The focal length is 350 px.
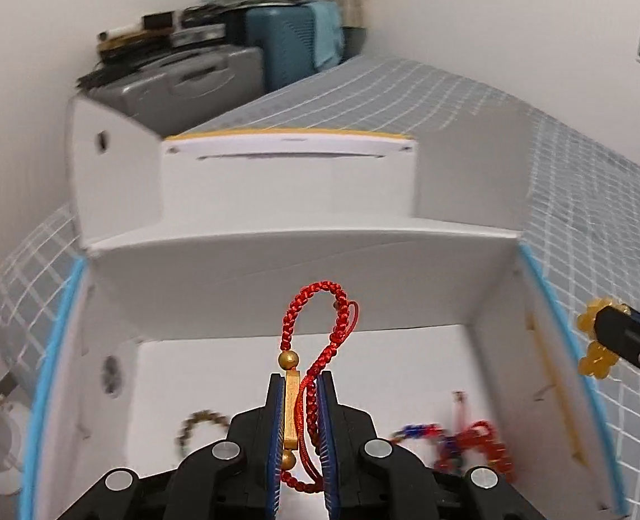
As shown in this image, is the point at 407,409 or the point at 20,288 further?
the point at 20,288

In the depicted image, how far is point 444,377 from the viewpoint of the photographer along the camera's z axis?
11.23 inches

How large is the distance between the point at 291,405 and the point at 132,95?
705 mm

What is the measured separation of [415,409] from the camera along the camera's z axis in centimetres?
26.3

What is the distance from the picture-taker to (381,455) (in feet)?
0.221

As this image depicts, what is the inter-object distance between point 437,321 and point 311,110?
24.12 inches

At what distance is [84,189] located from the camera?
20.6 cm

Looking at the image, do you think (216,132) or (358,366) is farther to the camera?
(216,132)

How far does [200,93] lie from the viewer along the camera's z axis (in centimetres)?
71.1

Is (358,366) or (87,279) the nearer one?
(87,279)

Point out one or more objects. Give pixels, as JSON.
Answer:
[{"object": "red braided cord bracelet", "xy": [309, 306]}]

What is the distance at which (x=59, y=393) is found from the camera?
141 millimetres

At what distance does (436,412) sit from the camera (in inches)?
10.25

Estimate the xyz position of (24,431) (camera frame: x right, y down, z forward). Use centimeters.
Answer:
(-81.8, 44.4, 59.6)

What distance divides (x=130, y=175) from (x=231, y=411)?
0.794 ft

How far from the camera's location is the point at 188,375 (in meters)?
0.267

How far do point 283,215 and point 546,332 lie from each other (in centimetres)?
33.3

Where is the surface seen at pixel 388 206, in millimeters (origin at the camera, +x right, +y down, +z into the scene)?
(94, -75, 463)
